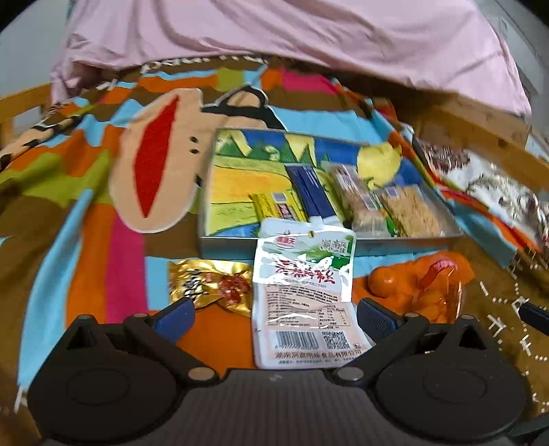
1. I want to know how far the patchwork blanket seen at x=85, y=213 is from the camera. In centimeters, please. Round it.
The patchwork blanket seen at x=85, y=213 sits about 21 centimeters away.
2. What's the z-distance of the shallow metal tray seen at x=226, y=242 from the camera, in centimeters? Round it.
Depth: 24 centimeters.
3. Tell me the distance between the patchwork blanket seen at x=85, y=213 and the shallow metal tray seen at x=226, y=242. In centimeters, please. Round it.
Around 16 centimeters, point to point.
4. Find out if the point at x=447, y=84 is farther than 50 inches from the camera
no
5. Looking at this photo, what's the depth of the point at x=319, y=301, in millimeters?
Looks like 226 millimeters.
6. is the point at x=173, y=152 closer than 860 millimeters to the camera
yes
